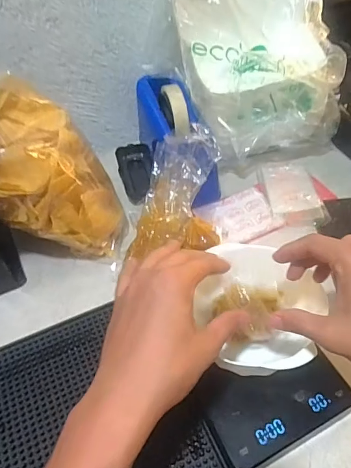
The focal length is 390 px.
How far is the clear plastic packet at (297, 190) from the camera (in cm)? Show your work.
Edges: (276, 163), (305, 225)
True size ≈ 9.8 cm
Size in the image = √((305 − 276)² + (225 − 163)²) = 68 px
Distance = focal length × true size / size in the image = 390 × 9.8 / 68 = 56.2 cm
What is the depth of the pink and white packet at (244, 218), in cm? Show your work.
Edges: (194, 210), (284, 223)
True size ≈ 12.4 cm
Size in the image = √((284 − 194)² + (223 − 210)²) = 91 px
Distance = focal length × true size / size in the image = 390 × 12.4 / 91 = 53.1 cm
